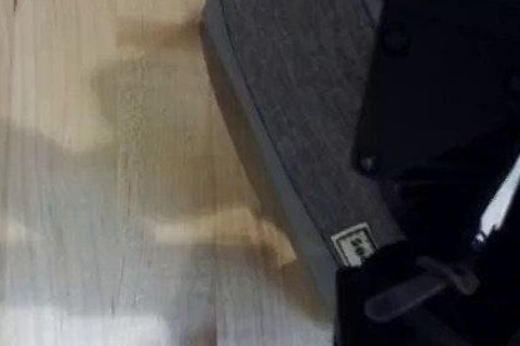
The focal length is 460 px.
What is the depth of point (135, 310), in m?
0.221
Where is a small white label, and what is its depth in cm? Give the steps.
Pixel: (354, 247)
Opposite edges: (335, 253), (372, 239)
Size in pixels = sqrt((372 - 335)^2 + (253 - 239)^2) = 40 px
Actual size: about 1.9 cm
Depth = focal length * actual size / size in pixels = 460 * 1.9 / 40 = 21.9 cm
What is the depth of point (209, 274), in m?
0.235
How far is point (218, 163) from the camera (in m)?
0.244
